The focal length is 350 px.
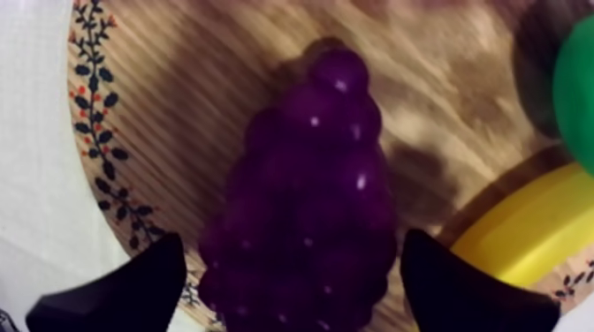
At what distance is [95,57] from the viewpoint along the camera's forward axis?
0.367 ft

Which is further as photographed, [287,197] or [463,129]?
[463,129]

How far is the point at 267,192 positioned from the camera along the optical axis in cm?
9.3

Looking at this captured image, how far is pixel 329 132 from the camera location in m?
0.09

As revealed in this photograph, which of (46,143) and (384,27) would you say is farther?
(46,143)

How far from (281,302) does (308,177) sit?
3.8 centimetres

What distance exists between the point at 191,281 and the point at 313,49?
11.5cm

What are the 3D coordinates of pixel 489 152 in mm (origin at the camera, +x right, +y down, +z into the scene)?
(75, -6, 126)

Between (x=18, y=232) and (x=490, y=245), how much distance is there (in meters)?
0.26

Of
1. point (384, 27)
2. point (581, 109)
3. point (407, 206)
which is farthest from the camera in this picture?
point (407, 206)

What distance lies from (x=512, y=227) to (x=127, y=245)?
164 millimetres

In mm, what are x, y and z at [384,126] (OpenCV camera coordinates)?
(29, -15, 125)

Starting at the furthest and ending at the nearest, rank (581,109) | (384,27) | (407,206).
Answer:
(407,206)
(384,27)
(581,109)

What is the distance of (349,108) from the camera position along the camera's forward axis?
0.303 ft

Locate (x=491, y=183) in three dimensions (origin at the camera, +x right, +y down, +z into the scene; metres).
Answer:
(0.079, 0.007, 0.132)

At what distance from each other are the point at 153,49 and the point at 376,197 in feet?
0.31

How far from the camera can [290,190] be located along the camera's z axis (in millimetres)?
92

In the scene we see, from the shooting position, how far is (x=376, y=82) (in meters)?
0.12

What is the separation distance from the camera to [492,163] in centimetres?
12.8

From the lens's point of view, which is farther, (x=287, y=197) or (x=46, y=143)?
(x=46, y=143)

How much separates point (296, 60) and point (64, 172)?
12.8cm

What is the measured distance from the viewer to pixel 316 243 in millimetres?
92

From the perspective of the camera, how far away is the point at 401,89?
11.9 cm
